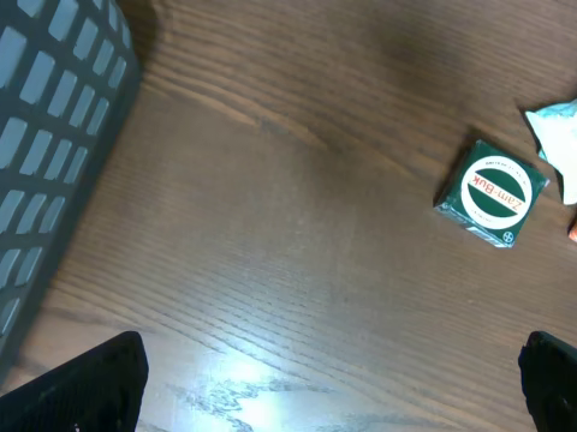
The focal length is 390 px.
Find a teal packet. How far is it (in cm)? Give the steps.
Position in the image: (488, 198)
Endpoints: (470, 230), (513, 158)
Size in pixels = √((513 - 470)² + (230 - 158)²) = 84 px
True size ≈ 6.5 cm
Distance from the camera = focal length · true size / size in pixels = 390 · 6.5 / 84 = 30.2 cm
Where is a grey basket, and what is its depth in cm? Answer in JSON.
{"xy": [42, 70], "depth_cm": 19.5}
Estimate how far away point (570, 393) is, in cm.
7.6
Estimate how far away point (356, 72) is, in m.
0.326
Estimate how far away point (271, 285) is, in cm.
30.9
